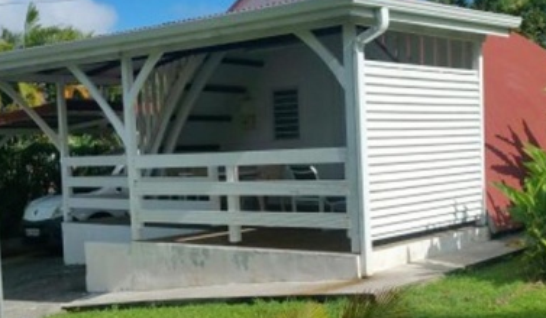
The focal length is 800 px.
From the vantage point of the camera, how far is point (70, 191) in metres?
13.1

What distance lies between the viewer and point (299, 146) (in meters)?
12.6

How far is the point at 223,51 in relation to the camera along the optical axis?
35.4 feet

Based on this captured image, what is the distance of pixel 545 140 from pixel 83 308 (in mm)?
7216

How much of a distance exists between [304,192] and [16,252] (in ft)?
32.8

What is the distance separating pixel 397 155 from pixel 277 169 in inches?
143

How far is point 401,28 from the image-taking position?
902 cm

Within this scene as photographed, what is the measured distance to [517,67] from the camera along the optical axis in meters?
13.3

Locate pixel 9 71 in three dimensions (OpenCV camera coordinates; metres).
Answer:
(-4.00, -1.33, 12.38)

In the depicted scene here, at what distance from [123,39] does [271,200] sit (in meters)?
3.81

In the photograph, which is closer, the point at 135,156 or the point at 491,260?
the point at 491,260

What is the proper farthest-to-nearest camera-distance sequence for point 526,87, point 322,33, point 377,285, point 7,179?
point 7,179 > point 526,87 > point 322,33 > point 377,285

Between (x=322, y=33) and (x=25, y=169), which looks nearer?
(x=322, y=33)

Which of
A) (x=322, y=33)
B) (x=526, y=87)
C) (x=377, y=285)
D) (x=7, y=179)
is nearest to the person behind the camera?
(x=377, y=285)

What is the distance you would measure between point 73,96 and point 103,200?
882 cm

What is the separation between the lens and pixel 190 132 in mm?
13151

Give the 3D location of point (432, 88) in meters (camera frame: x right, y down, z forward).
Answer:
(1.93, -0.85, 9.65)

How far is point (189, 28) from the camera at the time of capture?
9.32m

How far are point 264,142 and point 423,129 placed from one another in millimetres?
4155

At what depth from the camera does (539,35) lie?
105 ft

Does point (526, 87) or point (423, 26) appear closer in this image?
point (423, 26)

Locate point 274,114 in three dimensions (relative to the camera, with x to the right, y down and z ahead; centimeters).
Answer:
(3, -72, 1312)

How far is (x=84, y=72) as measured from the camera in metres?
11.9
